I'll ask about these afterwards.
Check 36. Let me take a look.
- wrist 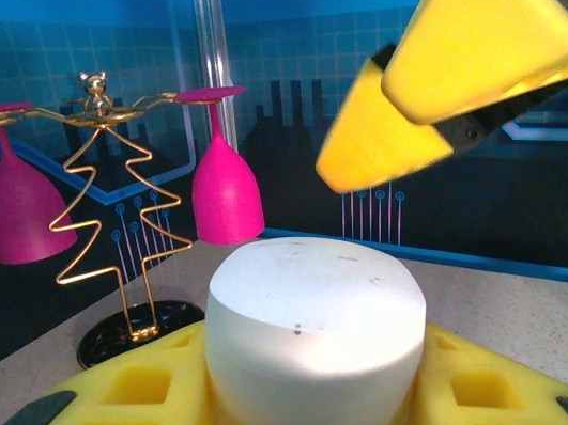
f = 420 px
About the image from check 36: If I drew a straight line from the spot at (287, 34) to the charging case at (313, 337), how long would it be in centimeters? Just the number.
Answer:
76.1
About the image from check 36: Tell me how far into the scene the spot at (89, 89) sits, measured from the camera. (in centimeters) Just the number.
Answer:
43.1
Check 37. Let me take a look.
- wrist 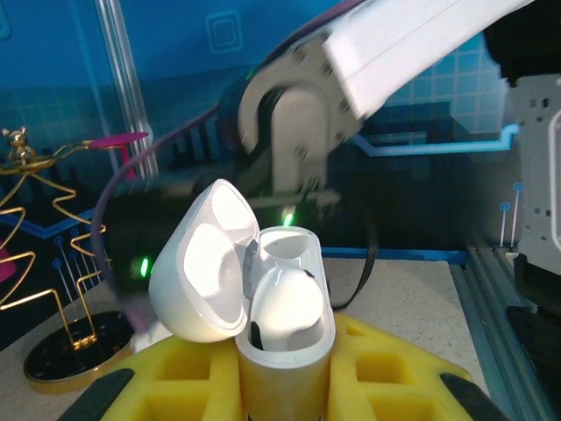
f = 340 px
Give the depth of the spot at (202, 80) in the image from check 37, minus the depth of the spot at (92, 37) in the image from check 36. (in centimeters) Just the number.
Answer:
13.7
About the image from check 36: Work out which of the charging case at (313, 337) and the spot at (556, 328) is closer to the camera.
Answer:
charging case at (313, 337)
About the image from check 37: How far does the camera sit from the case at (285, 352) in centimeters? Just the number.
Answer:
6.7
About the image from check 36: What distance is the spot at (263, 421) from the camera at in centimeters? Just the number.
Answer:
6.4
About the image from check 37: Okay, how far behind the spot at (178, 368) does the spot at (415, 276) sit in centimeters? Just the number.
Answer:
54.5
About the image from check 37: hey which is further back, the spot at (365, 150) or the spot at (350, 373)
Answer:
spot at (365, 150)
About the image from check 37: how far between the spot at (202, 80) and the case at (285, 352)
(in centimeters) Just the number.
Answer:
77.0
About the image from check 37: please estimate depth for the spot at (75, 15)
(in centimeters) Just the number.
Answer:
68.4
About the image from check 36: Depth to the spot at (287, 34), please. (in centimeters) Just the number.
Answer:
74.0
